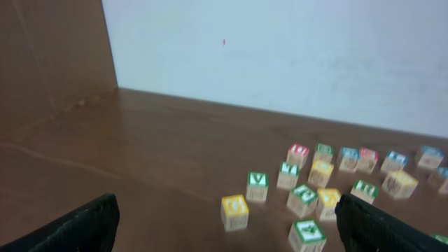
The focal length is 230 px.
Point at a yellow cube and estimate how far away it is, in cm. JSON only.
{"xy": [329, 194], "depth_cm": 32.3}
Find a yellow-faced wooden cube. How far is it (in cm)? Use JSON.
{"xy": [234, 206], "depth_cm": 29.9}
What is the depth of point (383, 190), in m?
0.378
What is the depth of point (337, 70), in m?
0.540
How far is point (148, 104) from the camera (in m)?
0.630
